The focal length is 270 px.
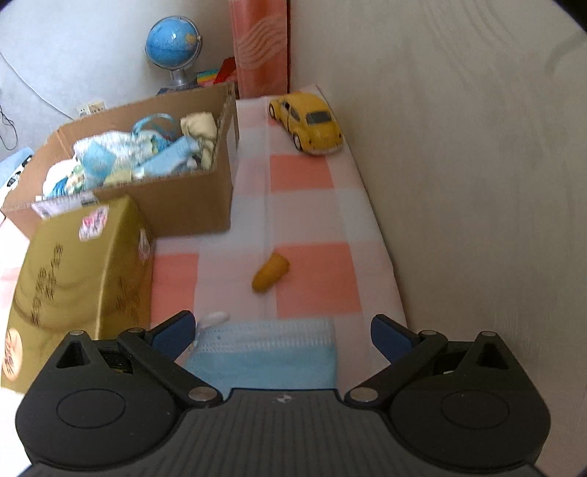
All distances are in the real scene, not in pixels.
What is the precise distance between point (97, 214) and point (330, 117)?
226 millimetres

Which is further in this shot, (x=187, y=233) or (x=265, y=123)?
(x=265, y=123)

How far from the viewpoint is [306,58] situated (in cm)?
41.8

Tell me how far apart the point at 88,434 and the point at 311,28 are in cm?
51.7

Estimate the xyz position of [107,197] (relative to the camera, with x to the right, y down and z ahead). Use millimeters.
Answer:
(-120, -36, 152)

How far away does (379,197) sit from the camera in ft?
0.682

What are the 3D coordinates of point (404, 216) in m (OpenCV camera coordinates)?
(0.079, -0.024, 0.171)

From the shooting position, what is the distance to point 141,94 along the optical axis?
93.7 cm

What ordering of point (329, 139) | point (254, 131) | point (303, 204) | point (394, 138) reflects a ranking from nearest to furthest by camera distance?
point (394, 138)
point (303, 204)
point (329, 139)
point (254, 131)

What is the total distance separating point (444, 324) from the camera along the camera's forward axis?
129 mm

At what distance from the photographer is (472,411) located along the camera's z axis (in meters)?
0.044

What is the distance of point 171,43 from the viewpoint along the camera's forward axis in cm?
64.9

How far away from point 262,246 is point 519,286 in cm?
16.4

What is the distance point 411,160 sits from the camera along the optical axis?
0.153 m

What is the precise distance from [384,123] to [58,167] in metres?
0.302

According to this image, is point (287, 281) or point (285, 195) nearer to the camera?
point (287, 281)

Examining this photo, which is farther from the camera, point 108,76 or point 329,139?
point 108,76

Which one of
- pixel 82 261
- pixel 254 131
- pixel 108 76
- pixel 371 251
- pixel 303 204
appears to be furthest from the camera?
pixel 108 76

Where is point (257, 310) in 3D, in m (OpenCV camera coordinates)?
(-0.018, 0.037, 0.171)

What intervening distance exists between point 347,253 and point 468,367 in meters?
0.138

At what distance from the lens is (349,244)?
19.9 cm

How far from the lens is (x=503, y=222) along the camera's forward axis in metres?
0.084

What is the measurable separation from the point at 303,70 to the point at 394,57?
40.5cm
